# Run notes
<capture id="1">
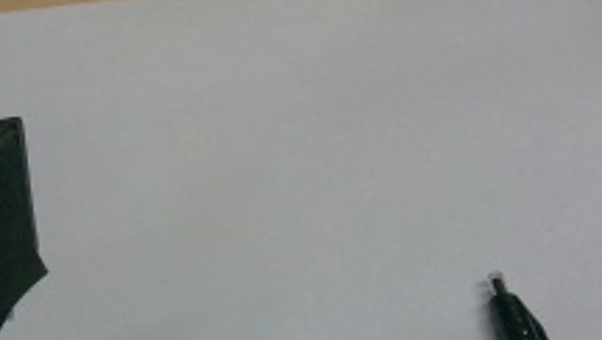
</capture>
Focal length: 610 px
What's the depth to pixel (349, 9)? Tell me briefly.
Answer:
It's roughly 397mm from the lens.
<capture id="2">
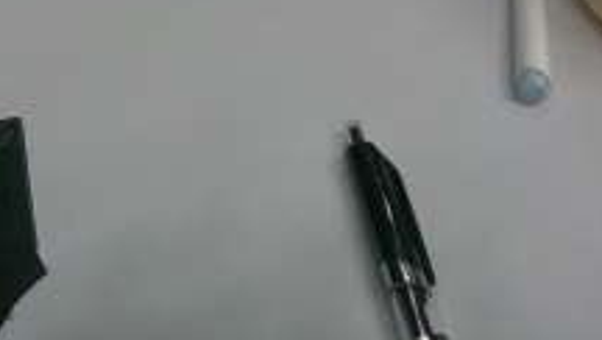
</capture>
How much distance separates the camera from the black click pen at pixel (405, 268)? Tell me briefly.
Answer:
Around 175mm.
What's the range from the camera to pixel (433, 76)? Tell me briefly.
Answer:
Estimated at 234mm.
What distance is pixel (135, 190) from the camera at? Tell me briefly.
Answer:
I'd estimate 194mm.
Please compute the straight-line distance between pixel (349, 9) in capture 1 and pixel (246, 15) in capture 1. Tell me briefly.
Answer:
About 69mm.
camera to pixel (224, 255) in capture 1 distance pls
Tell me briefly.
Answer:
I'd estimate 232mm.
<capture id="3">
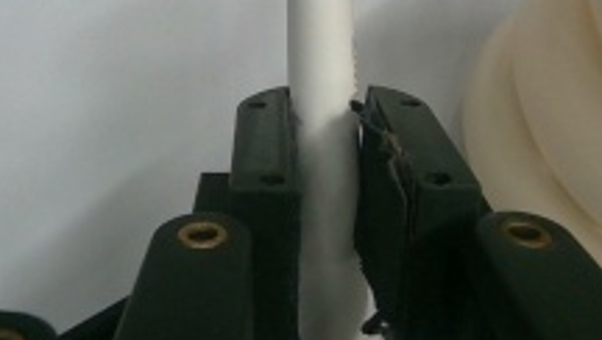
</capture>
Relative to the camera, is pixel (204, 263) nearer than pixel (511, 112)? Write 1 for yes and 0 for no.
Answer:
1
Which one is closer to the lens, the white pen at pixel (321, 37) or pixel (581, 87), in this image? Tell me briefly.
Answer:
That's the white pen at pixel (321, 37).
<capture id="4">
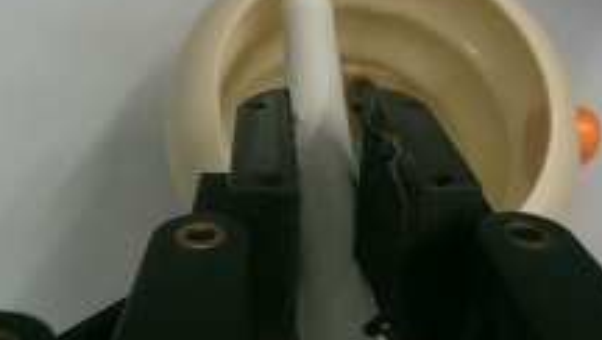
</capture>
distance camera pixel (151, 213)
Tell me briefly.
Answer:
Looks like 226mm.
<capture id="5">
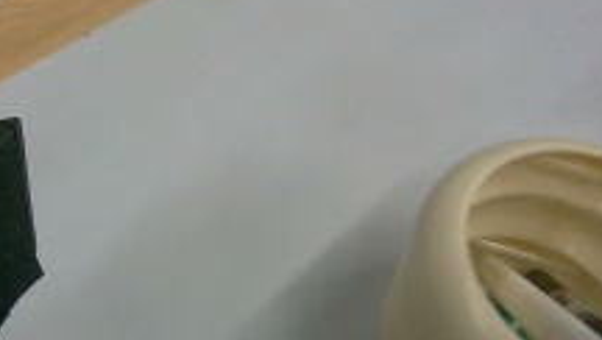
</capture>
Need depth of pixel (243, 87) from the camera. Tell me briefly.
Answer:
346mm.
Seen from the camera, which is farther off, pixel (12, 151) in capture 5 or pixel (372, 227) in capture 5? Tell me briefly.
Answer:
Pixel (372, 227) in capture 5 lies farther out.
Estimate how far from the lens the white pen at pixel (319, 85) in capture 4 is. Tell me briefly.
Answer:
Depth: 106mm.
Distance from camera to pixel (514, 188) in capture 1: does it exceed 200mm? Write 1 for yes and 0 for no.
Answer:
1
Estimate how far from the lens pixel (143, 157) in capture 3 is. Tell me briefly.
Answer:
169mm or so.
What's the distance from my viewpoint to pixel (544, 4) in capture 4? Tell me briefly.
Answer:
Pixel (544, 4) in capture 4 sits about 269mm away.
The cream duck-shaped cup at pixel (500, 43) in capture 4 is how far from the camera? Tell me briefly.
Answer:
161mm.
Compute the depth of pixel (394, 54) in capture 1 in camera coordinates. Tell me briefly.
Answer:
Its depth is about 356mm.
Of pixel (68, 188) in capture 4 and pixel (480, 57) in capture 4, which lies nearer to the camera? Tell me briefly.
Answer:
Pixel (480, 57) in capture 4, I think.
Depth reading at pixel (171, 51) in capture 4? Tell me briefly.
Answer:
Its depth is about 244mm.
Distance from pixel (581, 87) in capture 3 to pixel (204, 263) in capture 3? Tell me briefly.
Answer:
Best guess: 92mm.
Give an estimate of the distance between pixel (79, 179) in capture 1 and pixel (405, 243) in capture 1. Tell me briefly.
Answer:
Looks like 139mm.
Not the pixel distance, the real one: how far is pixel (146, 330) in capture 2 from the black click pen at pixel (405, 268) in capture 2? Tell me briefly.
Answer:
They're about 74mm apart.
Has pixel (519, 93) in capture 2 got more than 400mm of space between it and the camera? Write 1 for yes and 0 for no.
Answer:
0
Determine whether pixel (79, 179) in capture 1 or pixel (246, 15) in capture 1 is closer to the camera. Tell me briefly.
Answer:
Closer: pixel (79, 179) in capture 1
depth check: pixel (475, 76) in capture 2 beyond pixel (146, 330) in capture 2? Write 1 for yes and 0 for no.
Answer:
1
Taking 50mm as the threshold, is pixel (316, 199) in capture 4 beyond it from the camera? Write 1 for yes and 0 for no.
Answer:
1
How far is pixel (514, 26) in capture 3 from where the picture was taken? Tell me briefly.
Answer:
Maybe 150mm.
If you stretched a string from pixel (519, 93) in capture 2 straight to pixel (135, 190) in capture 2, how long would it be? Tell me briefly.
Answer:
~144mm
